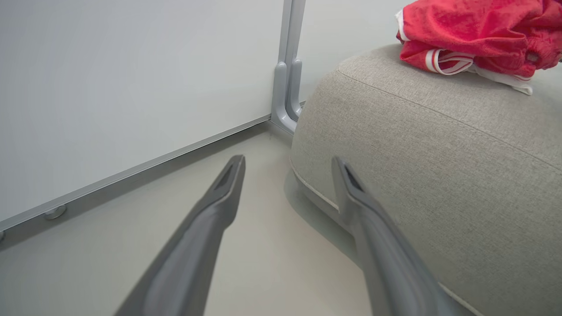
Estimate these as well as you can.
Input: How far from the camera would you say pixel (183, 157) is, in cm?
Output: 59.4cm
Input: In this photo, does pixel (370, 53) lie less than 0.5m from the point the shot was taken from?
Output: yep
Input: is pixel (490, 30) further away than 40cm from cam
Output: nope
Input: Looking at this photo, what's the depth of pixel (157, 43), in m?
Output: 0.353m
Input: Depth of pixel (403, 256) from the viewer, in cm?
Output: 6.1cm
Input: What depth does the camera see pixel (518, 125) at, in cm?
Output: 22.7cm
